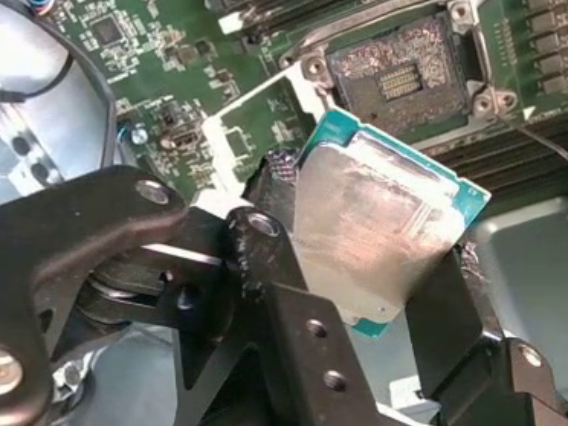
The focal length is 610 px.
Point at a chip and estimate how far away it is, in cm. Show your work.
Pixel: (399, 80)
Edge pixels: (339, 101), (459, 61)
Size in pixels = sqrt((459 - 339)^2 + (101 - 61)^2) = 126 px
True size ≈ 6.0 cm
Distance from the camera = focal length * true size / size in pixels = 610 * 6.0 / 126 = 29.0 cm
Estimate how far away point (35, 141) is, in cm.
33.0
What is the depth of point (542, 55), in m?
0.28
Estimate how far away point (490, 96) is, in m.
0.29
